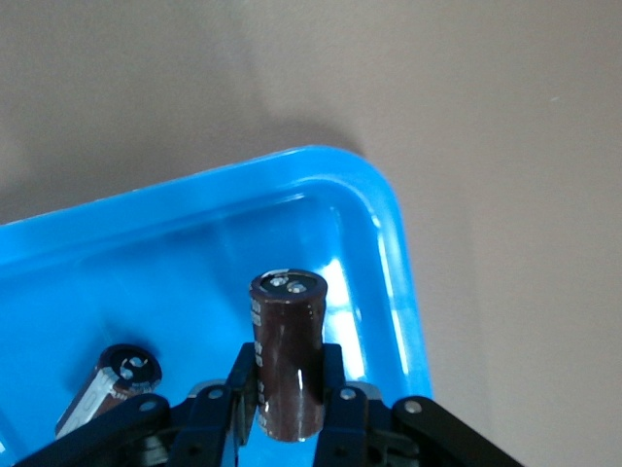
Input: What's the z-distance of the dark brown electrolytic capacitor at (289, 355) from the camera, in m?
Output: It's about 0.134 m away.
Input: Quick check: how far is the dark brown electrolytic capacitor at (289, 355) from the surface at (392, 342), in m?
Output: That's roughly 0.065 m.
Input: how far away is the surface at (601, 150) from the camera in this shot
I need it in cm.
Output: It's roughly 18.9 cm from the lens.
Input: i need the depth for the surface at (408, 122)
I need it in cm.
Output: About 17.5 cm.
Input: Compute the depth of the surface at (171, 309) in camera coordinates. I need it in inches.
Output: Its depth is about 7.3 in.
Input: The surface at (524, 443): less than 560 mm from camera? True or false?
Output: True.
